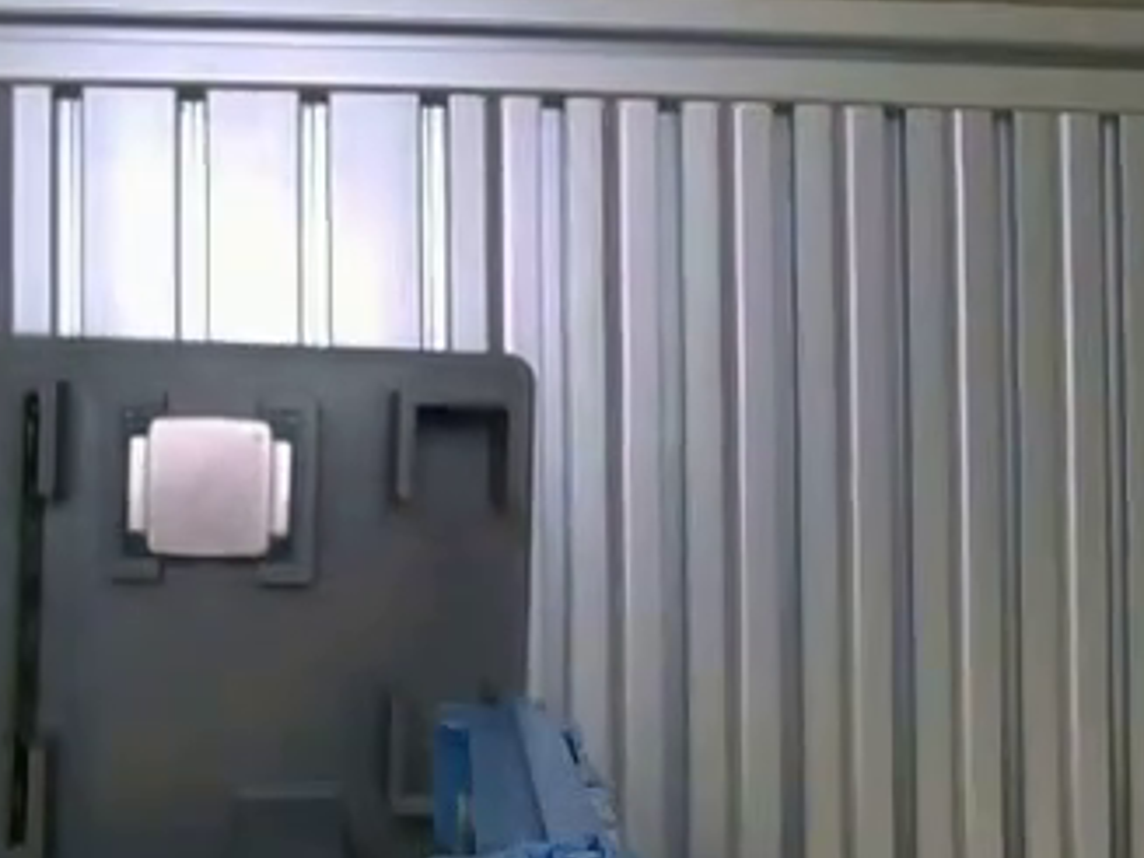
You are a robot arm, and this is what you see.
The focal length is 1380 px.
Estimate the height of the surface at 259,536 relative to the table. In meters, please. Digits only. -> 0.024
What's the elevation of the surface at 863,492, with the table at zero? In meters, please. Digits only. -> 0.000
